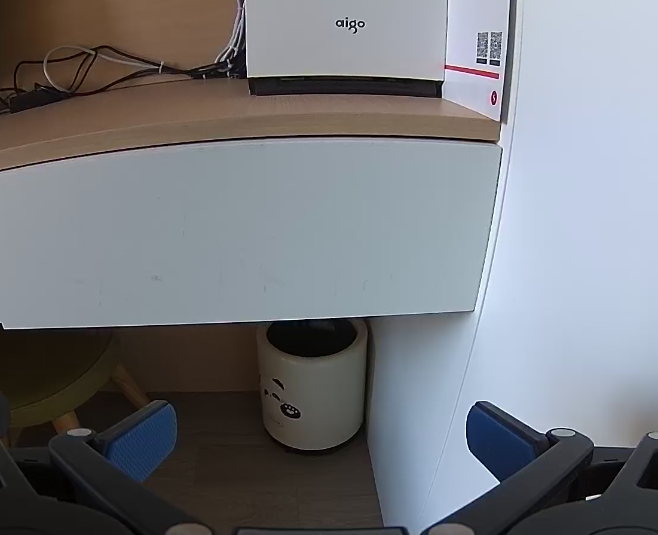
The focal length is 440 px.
depth offset pixel (53, 3) relative to pixel (86, 268): 0.304 metres
depth difference (the white bin at (311, 385) farther than pixel (167, 149)): 0.570 metres
farther target (pixel (81, 239), pixel (642, 476)): Pixel (81, 239)
pixel (642, 476) → pixel (220, 155) length: 0.324 metres
range the white bin at (311, 385) to pixel (167, 149): 0.664 metres
sensor-to-pixel (657, 523) distance: 0.047 metres
viewer distance to pixel (220, 155): 0.326 metres
